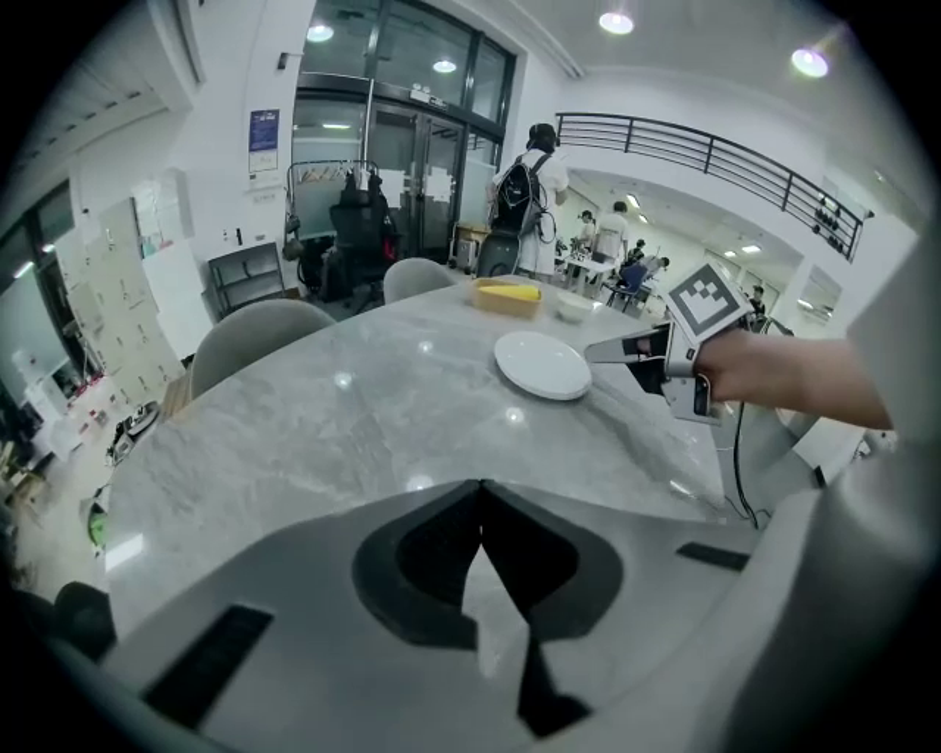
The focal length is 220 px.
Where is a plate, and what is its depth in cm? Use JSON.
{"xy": [540, 365], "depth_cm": 34.3}
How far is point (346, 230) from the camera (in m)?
1.70
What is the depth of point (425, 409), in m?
0.26
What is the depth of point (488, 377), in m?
0.32
